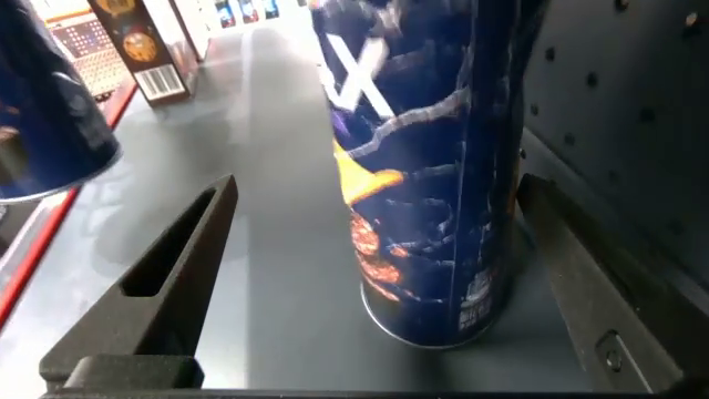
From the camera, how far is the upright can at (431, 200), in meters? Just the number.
0.101
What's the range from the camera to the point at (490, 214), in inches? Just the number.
4.3
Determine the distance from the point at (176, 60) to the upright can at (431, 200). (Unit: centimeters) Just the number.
36.1
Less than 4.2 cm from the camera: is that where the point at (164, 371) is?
no
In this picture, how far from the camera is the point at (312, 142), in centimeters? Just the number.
30.6
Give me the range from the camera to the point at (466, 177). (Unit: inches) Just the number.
3.8
